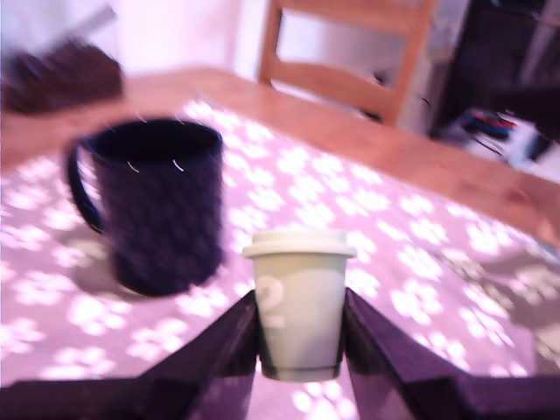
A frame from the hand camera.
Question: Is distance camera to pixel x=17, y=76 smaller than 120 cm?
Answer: yep

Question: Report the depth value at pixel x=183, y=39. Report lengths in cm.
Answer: It's 71.3 cm away.

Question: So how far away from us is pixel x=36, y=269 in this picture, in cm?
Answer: It's about 27.3 cm away.

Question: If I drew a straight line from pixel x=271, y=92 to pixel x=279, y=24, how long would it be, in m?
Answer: It comes to 0.156 m.

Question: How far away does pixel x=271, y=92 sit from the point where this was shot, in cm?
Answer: Maybe 68.4 cm.

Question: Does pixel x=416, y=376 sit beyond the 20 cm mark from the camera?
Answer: nope

